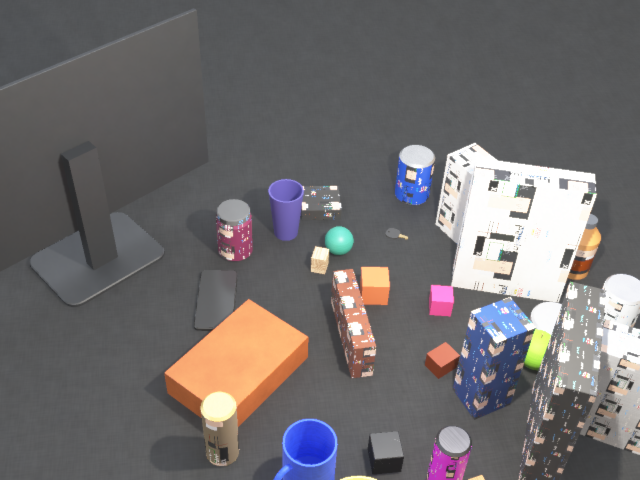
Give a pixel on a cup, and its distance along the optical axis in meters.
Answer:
[286, 207], 1.616 meters

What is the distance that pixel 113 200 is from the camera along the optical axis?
1.58 meters

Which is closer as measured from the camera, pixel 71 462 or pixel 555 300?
pixel 71 462

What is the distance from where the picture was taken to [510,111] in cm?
203.5

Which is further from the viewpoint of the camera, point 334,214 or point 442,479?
point 334,214

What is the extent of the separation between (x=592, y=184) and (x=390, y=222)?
453 millimetres

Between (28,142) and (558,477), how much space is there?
3.251ft

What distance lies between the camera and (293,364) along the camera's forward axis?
144.5cm

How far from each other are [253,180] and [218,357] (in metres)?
0.53

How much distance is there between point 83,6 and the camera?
2.33 meters

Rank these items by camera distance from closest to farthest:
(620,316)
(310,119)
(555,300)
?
(620,316)
(555,300)
(310,119)

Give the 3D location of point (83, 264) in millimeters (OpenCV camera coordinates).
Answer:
(-456, 47, 1614)

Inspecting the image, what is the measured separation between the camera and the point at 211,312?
1540 mm

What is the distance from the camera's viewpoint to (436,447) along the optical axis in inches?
48.05

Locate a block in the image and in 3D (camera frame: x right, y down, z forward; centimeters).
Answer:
[374,285], at (10.1, 8.4, 154.5)

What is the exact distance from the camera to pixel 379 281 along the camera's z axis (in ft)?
5.09

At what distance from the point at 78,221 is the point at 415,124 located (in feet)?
2.77

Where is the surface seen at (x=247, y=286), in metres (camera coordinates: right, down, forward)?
(-0.139, 0.089, 1.600)

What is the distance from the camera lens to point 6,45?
2173 mm
